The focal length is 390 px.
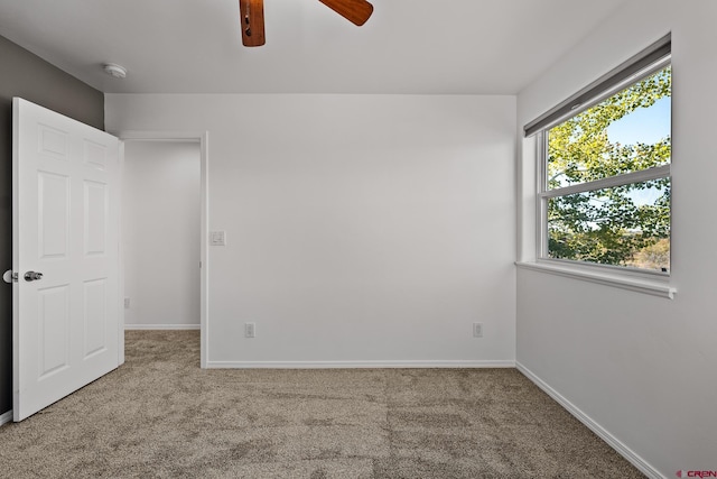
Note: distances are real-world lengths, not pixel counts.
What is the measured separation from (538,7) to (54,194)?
10.3ft

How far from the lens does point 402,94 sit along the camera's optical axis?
3.32m

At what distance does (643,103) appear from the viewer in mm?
2041

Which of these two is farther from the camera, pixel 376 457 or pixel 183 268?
pixel 183 268

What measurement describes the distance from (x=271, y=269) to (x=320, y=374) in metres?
0.96

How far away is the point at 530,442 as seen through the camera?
2111 millimetres

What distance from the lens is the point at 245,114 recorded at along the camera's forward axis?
3.32 metres

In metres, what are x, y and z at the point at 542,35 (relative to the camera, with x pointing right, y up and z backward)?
(1.11, 1.22, -2.34)

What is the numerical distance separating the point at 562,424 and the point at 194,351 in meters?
3.15

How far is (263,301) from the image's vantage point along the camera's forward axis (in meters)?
3.35

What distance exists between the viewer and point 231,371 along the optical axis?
3236 millimetres

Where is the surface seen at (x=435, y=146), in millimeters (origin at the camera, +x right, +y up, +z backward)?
(656, 795, -3336)

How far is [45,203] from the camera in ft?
8.18

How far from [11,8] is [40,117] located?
63cm

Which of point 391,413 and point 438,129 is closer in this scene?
point 391,413

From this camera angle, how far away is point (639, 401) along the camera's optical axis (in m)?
1.91

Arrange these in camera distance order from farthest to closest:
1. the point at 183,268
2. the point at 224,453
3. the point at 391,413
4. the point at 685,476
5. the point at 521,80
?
the point at 183,268 → the point at 521,80 → the point at 391,413 → the point at 224,453 → the point at 685,476

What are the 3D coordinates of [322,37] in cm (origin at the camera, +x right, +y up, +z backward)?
(-22, 123, -237)

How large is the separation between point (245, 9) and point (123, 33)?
1249mm

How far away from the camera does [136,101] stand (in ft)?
10.9

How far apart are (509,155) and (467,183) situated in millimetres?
427

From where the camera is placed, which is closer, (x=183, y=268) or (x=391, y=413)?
(x=391, y=413)

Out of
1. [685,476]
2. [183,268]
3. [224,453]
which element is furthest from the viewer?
[183,268]
